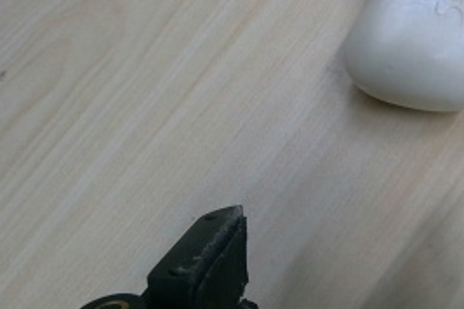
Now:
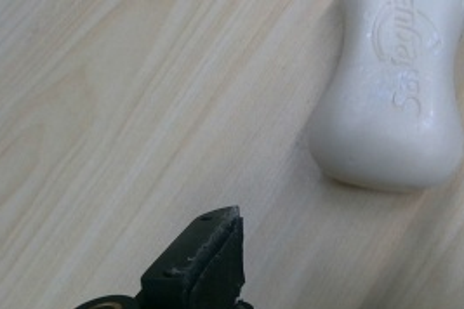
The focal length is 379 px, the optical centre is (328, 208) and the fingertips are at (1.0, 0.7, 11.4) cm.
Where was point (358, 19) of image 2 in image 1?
out of view
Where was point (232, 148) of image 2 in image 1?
[261, 68]
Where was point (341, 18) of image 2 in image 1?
out of view
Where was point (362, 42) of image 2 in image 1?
out of view
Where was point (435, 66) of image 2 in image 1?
out of view
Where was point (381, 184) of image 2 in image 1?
[416, 101]
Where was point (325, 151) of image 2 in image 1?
[362, 60]
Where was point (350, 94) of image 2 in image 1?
[391, 2]
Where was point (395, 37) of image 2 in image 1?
out of view
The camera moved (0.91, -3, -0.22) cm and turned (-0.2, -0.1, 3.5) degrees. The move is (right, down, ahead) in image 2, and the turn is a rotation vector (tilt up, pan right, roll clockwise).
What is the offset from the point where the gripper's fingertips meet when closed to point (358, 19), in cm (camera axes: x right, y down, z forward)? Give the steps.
Match in image 1: out of view, so can't triangulate
Depth by eye: about 12.7 cm
Right of the camera = (x - centre x) * depth / focal length = (358 - 328) * 12.7 / 379 = 1.0 cm
Down from the camera = (y - centre y) * depth / focal length = (19 - 208) * 12.7 / 379 = -6.3 cm
From the fingertips = (right, down, depth) - fingertips = (1.0, -6.3, 12.7) - (1.0, 0.7, 11.4) = (0.0, -7.0, 1.3) cm
Would closing now pinch that exact spot? no
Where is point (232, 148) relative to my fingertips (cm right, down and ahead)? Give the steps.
Match in image 1: (261, 68)
Lens distortion: small
Without the rotation = (261, 68) rotated by (0.2, 0.1, -3.5) degrees = (253, 71)
Shift in y = 71 - 148 = -77 px
Pixels from centre = 71 - 208 = -137 px
Depth = (focal length * move down - pixels from centre * move ahead) / shift = (379 * (-3) - (-137) * (-0.22)) / (-77) = (-1137 - 30.14) / (-77) = -1167.14 / (-77) = 15.2 cm
Right of the camera = (x - centre x) * depth / focal length = (232 - 328) * 15.2 / 379 = -3.9 cm
Down from the camera = (y - centre y) * depth / focal length = (148 - 208) * 15.2 / 379 = -2.4 cm
From the fingertips = (right, down, depth) - fingertips = (-3.9, -2.4, 15.2) - (1.0, 0.7, 11.4) = (-4.9, -3.1, 3.8) cm
Would closing now pinch that exact spot? no
